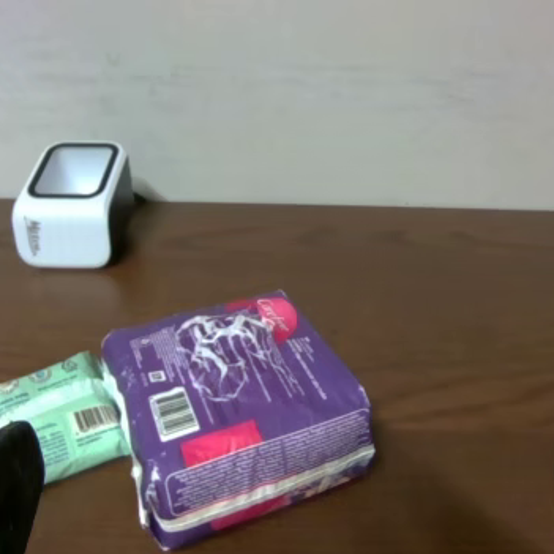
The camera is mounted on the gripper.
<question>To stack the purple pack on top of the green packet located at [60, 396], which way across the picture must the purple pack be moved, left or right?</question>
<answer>left</answer>
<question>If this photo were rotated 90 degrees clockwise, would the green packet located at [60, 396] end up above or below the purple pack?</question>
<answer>above</answer>
